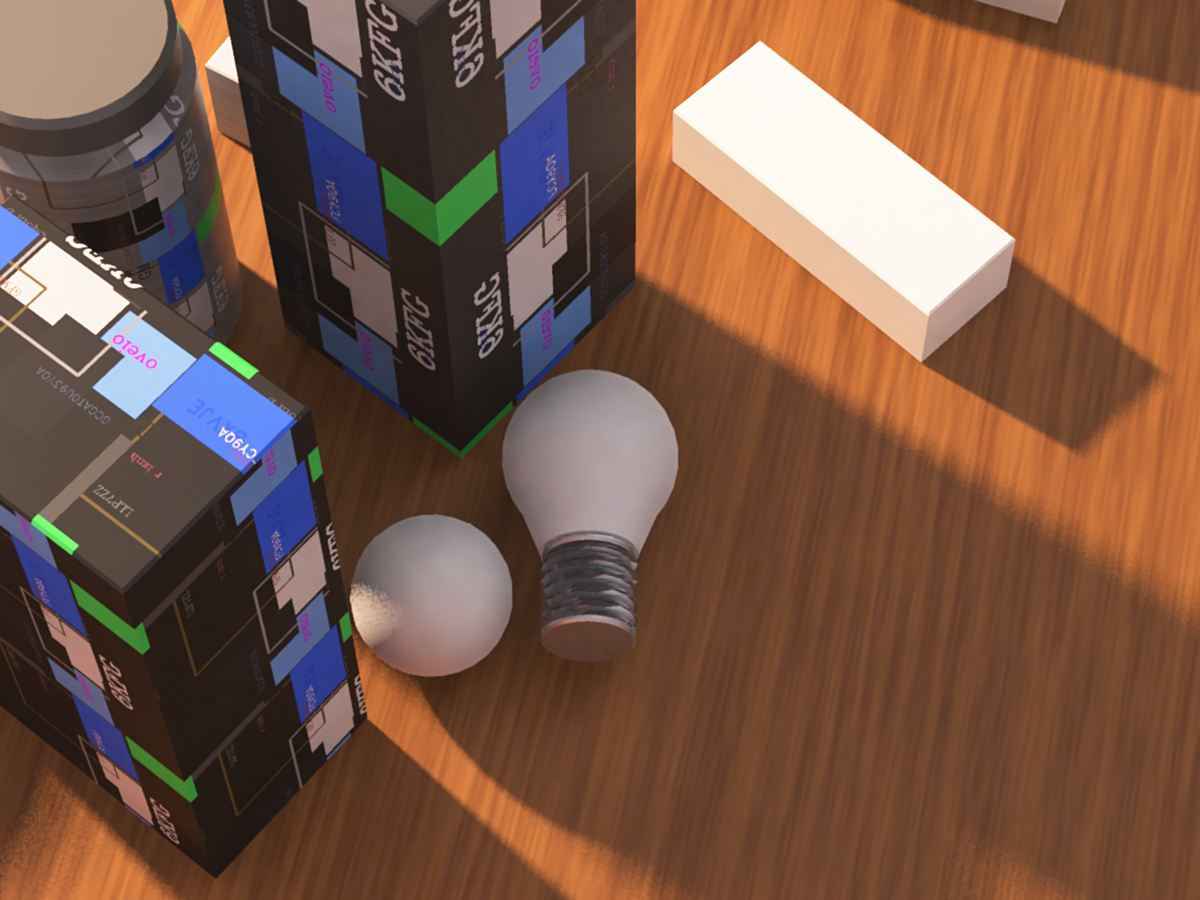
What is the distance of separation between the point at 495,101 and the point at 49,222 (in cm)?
11.2

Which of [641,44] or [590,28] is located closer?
[590,28]

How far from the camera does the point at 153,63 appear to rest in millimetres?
726

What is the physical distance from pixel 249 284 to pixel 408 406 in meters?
0.068

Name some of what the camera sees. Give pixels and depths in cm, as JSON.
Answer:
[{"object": "bulb", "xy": [589, 502], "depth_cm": 76.4}, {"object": "ball", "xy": [431, 595], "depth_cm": 74.9}]

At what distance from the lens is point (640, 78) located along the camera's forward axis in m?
0.884

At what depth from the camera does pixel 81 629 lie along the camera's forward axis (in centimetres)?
66.1

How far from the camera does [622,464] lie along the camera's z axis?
30.19 inches

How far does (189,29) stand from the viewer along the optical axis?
89.5 centimetres

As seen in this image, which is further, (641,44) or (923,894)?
(641,44)

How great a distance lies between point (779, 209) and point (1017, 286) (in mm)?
73

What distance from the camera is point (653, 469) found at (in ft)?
2.533

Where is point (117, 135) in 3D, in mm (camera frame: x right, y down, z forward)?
(-120, -78, 728)

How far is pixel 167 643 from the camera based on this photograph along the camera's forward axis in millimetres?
648

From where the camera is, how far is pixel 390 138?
2.300ft

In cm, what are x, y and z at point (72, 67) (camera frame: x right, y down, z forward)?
(-13.1, -9.5, 72.6)

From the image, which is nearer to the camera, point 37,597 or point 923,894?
point 37,597

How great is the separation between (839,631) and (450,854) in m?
0.122
